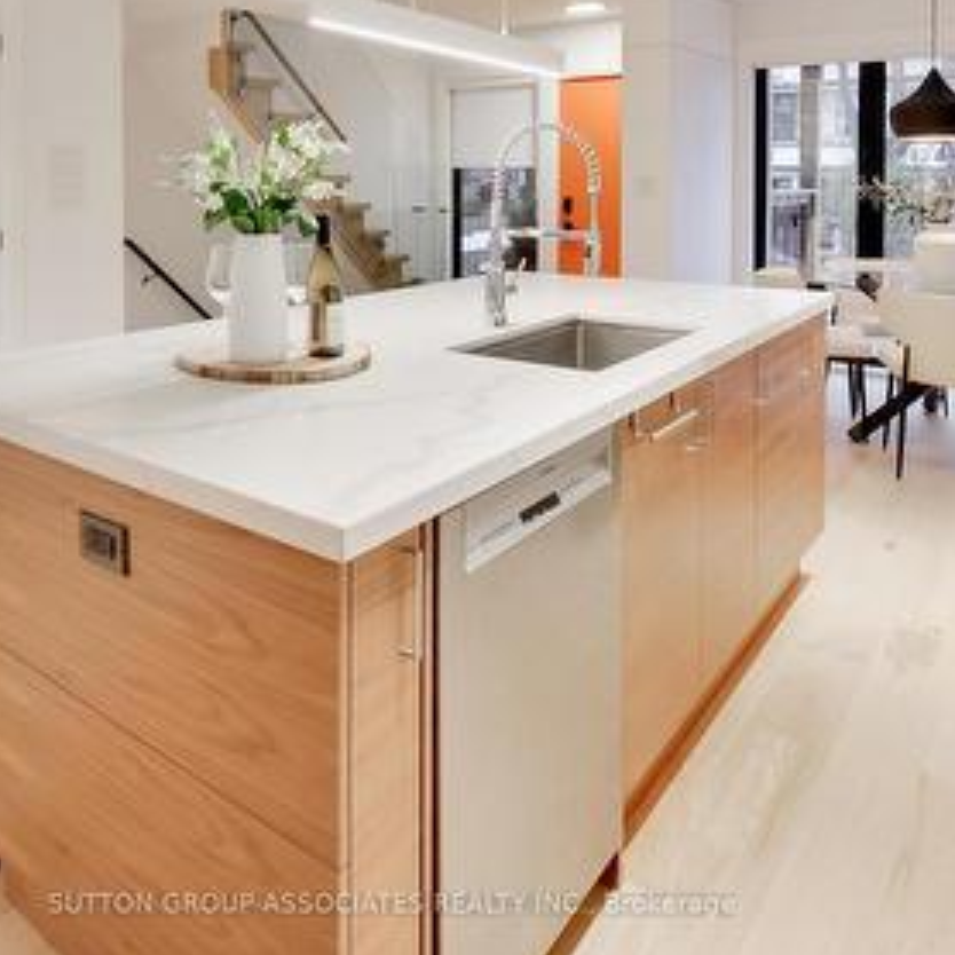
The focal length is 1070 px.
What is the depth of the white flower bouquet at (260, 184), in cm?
194.3
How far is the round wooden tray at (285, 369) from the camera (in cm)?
194.4
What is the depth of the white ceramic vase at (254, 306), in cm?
200.2
